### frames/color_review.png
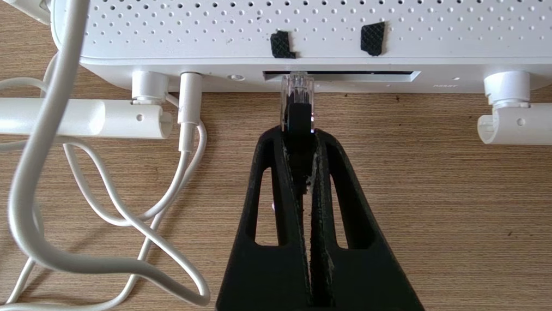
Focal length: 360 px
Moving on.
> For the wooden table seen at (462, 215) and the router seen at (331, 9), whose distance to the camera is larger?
The wooden table.
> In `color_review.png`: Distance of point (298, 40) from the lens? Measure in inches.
Approx. 4.8 inches.
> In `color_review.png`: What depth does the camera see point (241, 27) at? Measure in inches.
Approx. 4.8 inches.
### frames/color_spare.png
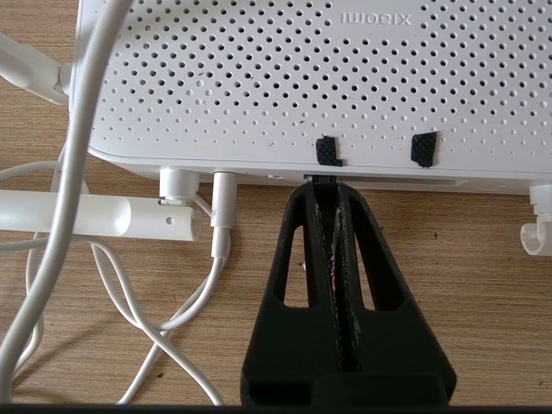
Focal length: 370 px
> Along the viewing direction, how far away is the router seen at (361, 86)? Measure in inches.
Approx. 4.6 inches.
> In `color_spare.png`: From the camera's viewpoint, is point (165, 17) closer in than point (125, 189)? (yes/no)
Yes.
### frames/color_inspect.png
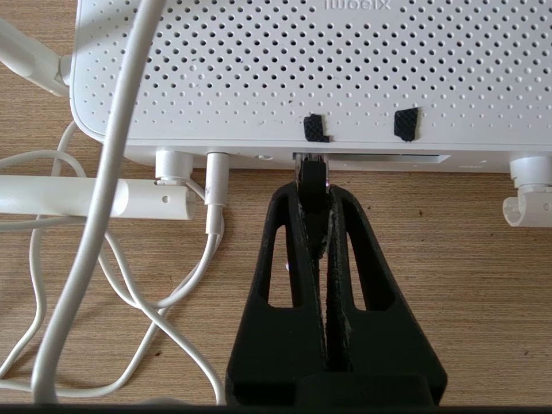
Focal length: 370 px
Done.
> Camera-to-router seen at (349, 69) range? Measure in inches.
Approx. 4.9 inches.
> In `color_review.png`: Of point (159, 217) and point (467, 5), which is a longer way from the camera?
Point (159, 217).
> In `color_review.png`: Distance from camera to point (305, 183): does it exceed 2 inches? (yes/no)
Yes.
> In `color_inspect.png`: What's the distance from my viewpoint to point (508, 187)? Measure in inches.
Approx. 6.0 inches.
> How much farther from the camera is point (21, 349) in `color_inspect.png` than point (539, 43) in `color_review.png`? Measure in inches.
1.4 inches.
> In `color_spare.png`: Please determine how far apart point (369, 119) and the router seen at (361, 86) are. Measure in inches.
Approx. 0.4 inches.
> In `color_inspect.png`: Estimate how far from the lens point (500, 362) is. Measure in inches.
Approx. 5.7 inches.
